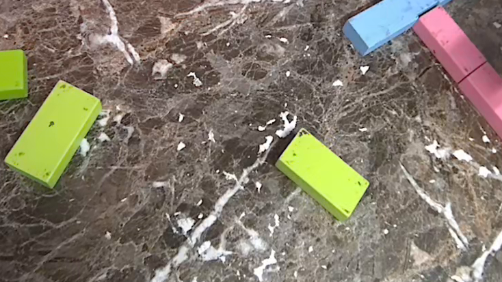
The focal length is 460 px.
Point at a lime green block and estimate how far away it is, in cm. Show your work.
Pixel: (310, 165)
Edge pixels: (288, 145), (357, 204)
Apparent size = √((357 − 288)² + (204 − 145)²) = 91 px
True size ≈ 6.0 cm
Depth = focal length × true size ÷ apparent size = 460 × 6.0 ÷ 91 = 30.3 cm
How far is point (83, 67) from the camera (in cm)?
33.1
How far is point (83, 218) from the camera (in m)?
0.291
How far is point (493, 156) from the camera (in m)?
0.371
